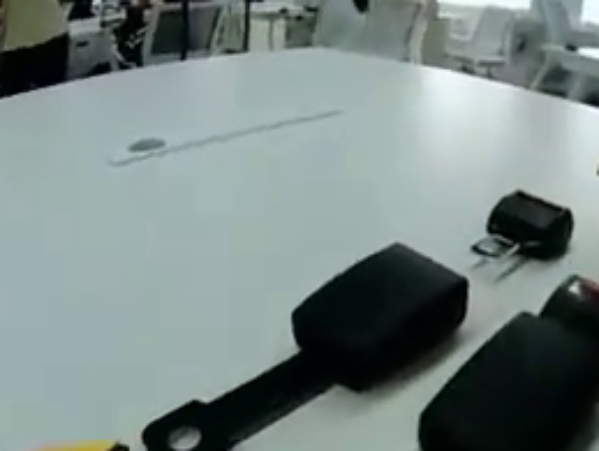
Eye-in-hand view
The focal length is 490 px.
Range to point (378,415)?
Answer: 18.6 cm.
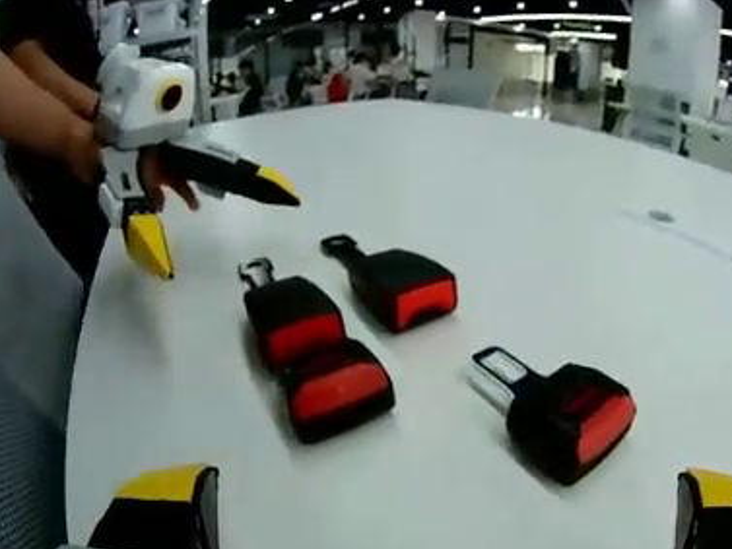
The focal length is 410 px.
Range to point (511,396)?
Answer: 20.7 cm.
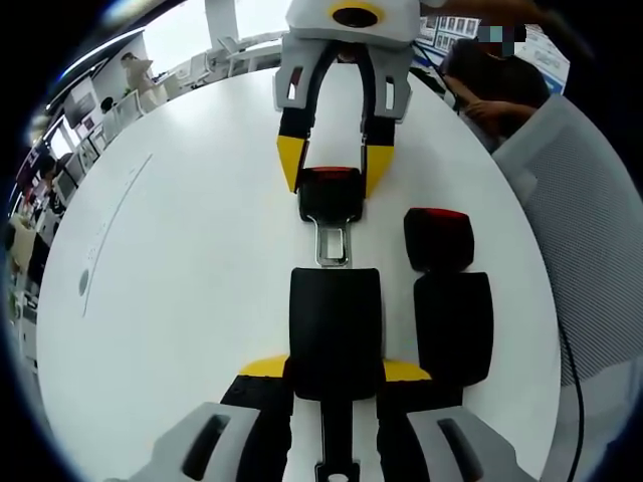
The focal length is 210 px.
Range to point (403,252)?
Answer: 16.1 cm.
